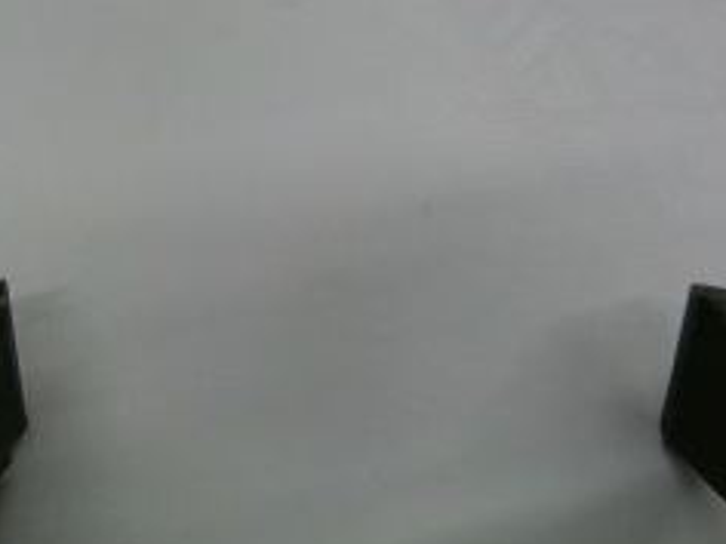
What's the range from the camera to the surface at (330, 508)?

about 9.8 centimeters

Compared with the surface at (306, 35), is the surface at (290, 505) closer to the camera? True or false?

true

Can you tell how far the surface at (23, 404) is from the camera?

about 9.9 centimeters

Quick one: depth of the surface at (35, 404)?

about 10.0 centimeters

What depth does the camera see the surface at (662, 118) at?

about 13.7 centimeters

What's the camera's distance to the surface at (656, 425)?

about 11.0 centimeters

How far is the surface at (330, 508) to the surface at (306, 35)?

about 9.3 centimeters

